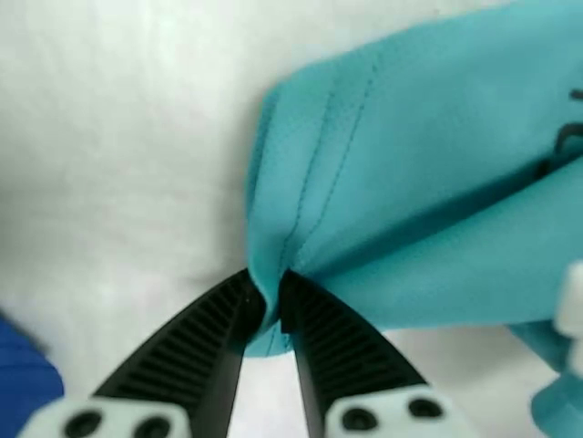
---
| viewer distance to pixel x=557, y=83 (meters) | 0.090 |
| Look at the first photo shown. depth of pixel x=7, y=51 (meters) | 0.086 |
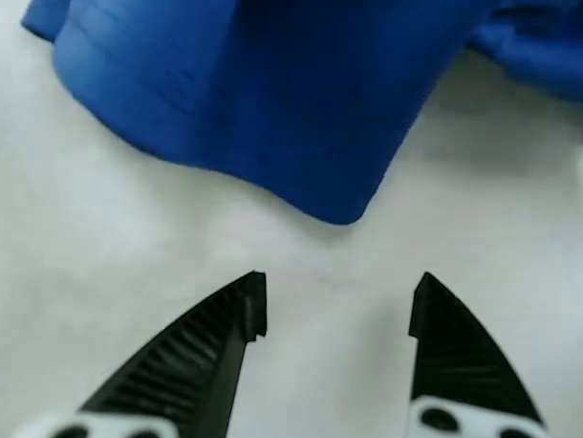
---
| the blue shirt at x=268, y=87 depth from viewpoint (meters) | 0.138 |
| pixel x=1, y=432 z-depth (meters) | 0.185 |
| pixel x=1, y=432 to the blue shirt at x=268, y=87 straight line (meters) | 0.186 |
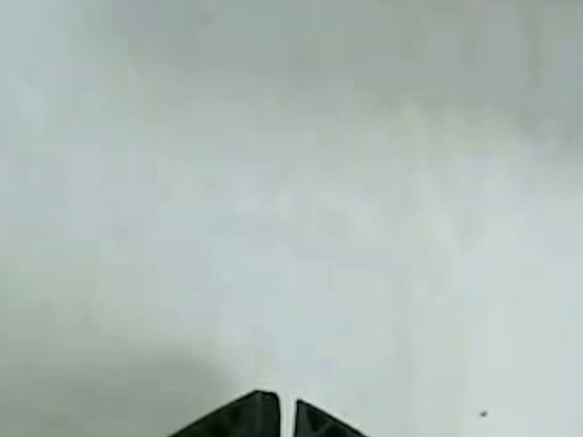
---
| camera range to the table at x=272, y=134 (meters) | 0.147 |
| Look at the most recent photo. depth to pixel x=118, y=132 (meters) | 0.144 |
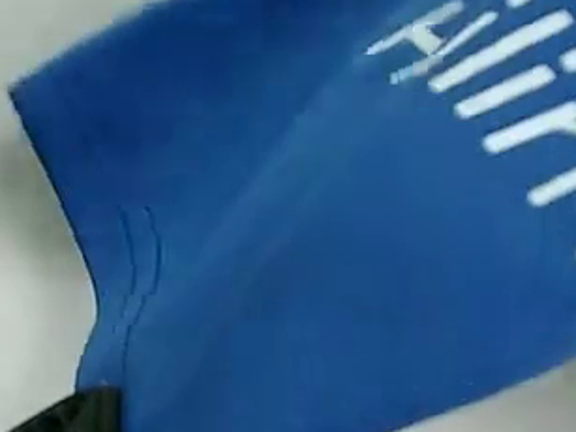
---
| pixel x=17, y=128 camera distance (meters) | 0.221 |
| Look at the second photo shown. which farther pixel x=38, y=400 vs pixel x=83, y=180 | pixel x=38, y=400 |
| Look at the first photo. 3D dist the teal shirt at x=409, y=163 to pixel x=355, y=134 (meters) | 0.015 |
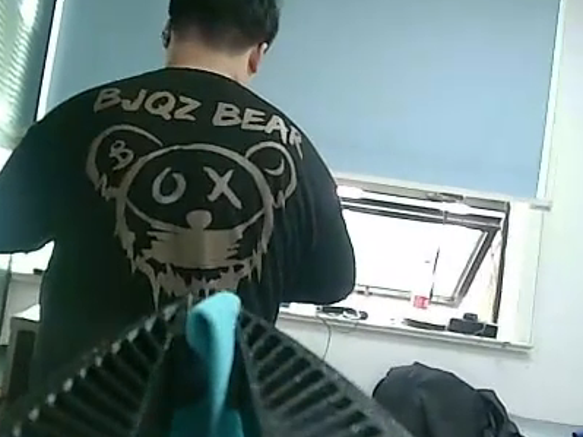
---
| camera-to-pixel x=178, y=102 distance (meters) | 1.036 |
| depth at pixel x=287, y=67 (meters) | 2.227 |
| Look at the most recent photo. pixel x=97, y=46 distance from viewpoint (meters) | 2.197 |
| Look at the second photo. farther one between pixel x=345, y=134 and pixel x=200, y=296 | pixel x=200, y=296 |
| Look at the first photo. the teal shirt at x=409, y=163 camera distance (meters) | 0.099 |
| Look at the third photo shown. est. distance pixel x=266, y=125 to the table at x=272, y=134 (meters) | 0.002 |
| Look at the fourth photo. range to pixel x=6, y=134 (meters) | 0.221 |
